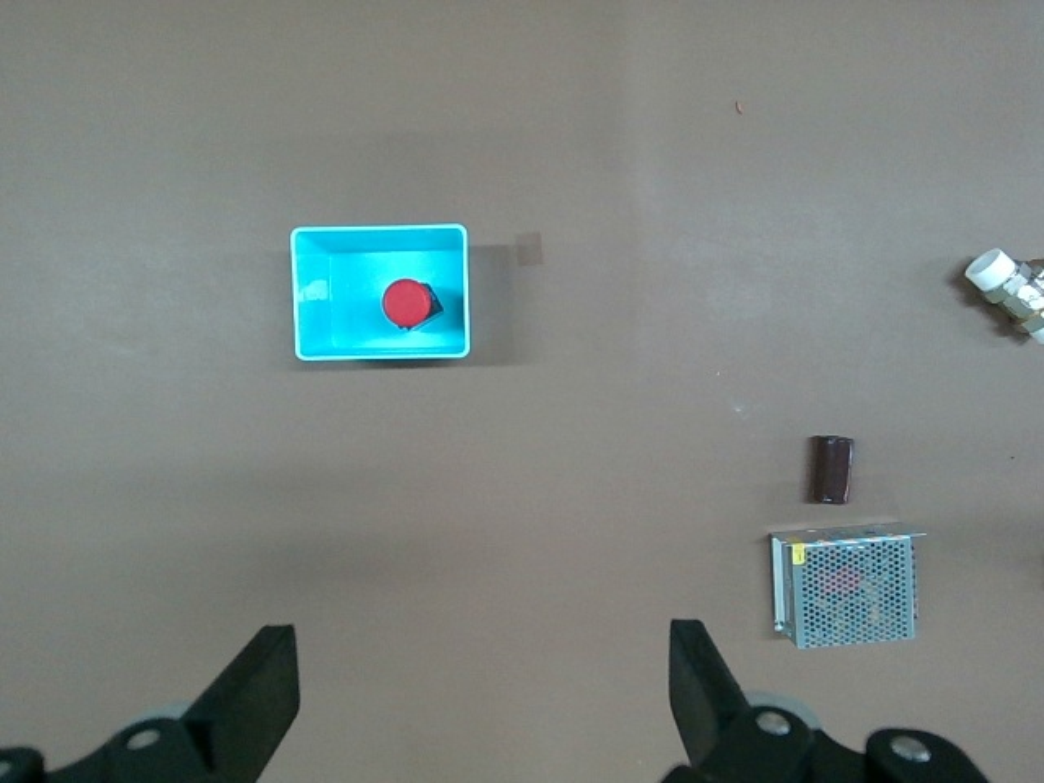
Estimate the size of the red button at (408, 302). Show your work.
Real size ≈ 3.9 cm
Edge pixels: (385, 314), (429, 292)
Size in pixels = √((429 - 385)² + (314 - 292)²) = 49 px
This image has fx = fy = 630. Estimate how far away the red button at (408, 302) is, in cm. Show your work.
Depth = focal length × real size / size in pixels = 630 × 3.9 / 49 = 50.1 cm
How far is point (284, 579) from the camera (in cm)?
60.2
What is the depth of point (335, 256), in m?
0.578
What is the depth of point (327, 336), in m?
0.571
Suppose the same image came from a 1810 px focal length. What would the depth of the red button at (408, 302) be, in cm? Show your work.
Depth = focal length × real size / size in pixels = 1810 × 3.9 / 49 = 144.1 cm
